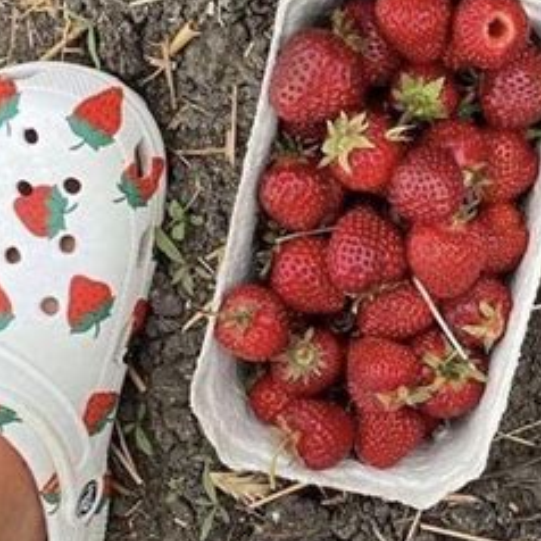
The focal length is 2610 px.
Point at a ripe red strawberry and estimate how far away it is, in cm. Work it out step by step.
Position in the image: (314, 82)
Edges: (294, 135), (335, 35)
Size in pixels = √((335 - 294)² + (135 - 35)²) = 108 px
Physical size ≈ 4.2 cm
Depth = focal length · physical size / size in pixels = 2610 · 4.2 / 108 = 101.5 cm
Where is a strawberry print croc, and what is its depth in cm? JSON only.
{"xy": [19, 298], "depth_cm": 110.3}
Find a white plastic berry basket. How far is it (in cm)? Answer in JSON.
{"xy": [237, 260], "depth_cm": 104.1}
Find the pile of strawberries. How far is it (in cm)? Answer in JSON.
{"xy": [392, 217], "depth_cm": 103.1}
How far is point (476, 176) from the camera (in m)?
1.012
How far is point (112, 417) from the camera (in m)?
1.117
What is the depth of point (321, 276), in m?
1.027
